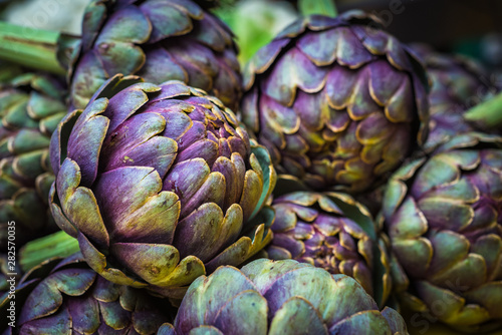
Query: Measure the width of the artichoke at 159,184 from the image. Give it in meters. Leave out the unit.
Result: 0.096
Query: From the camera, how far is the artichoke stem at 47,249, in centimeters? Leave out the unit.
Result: 34.0
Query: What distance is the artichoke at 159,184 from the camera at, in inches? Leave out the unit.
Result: 10.7
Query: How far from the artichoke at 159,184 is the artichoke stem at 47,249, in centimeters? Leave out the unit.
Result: 9.9
